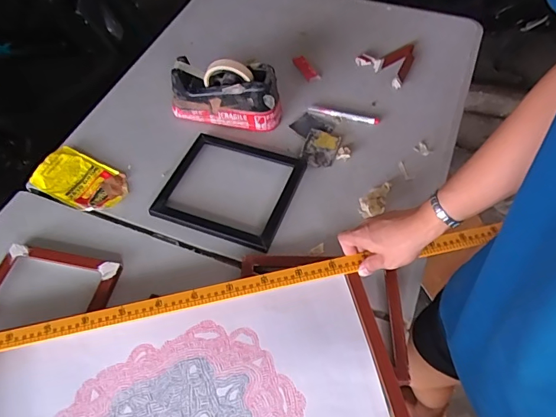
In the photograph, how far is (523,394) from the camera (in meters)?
0.389

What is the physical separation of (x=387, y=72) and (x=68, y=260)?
27.62 inches

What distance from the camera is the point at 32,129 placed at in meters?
1.440

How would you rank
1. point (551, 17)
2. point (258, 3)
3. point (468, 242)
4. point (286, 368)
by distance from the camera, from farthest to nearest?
point (551, 17)
point (258, 3)
point (468, 242)
point (286, 368)

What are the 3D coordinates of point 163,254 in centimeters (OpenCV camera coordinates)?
(-18.3, 7.3, 69.7)

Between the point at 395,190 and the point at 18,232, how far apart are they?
2.063 feet

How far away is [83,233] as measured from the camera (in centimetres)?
71.8

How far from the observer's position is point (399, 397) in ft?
1.775

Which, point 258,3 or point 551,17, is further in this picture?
point 551,17

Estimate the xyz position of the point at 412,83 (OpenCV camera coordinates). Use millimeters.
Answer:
(271, -253, 878)

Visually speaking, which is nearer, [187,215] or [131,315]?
[131,315]

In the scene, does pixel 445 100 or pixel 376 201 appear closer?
pixel 376 201

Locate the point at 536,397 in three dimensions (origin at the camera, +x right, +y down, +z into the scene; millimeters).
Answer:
(227, 167, 382)

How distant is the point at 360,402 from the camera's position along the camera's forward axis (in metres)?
0.541

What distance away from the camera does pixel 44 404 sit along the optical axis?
1.831 ft

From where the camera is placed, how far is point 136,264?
0.693m

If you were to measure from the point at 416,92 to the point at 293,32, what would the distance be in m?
0.315

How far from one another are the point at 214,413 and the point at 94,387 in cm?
16.4

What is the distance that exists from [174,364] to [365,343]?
255 mm

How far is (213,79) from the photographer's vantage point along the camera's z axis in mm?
788

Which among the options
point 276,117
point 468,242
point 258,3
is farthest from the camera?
point 258,3

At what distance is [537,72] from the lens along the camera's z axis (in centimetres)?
197.9

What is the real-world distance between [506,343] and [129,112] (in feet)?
2.549
